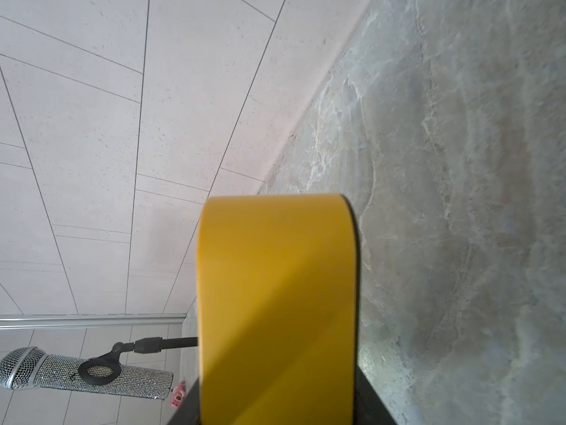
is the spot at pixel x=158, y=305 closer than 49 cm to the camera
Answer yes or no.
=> No.
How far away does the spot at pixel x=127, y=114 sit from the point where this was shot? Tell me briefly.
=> Relative to the camera, the spot at pixel x=127, y=114 sits at a depth of 31.4 cm.
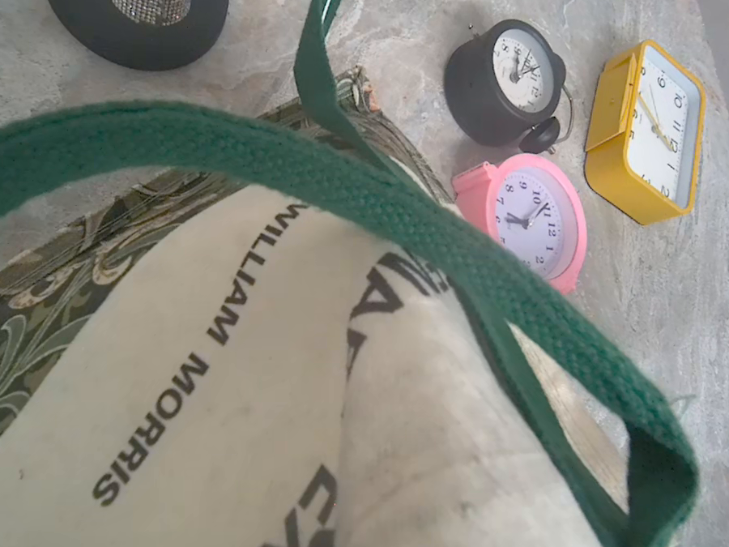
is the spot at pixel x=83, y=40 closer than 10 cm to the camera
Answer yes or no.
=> No.
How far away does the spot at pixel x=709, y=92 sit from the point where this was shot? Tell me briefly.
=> Relative to the camera, the spot at pixel x=709, y=92 sits at a depth of 63.4 cm.
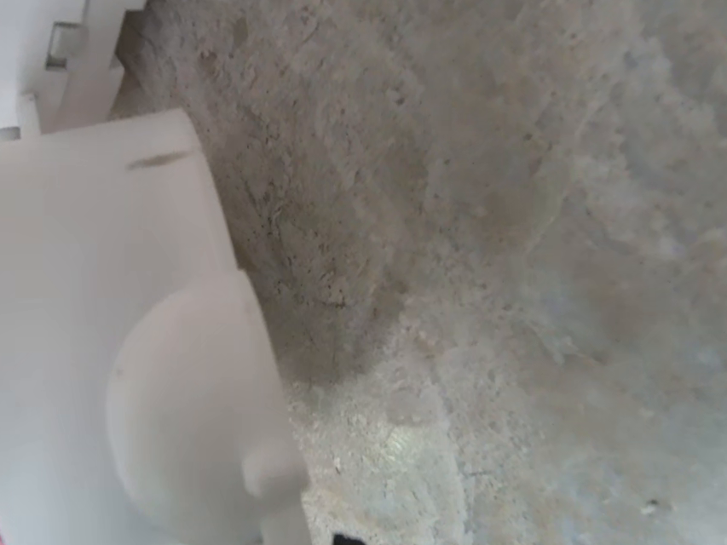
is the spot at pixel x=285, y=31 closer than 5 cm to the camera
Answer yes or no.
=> No.
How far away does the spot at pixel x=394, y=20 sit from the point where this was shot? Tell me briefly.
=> Relative to the camera, the spot at pixel x=394, y=20 sits at a depth of 11.3 cm.
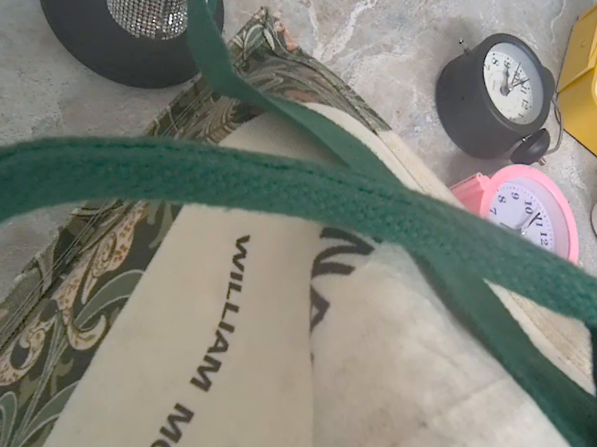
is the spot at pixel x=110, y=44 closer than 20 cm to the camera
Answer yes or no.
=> No.
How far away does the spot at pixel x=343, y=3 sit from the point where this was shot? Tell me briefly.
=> Relative to the camera, the spot at pixel x=343, y=3 sits at a depth of 43.0 cm.
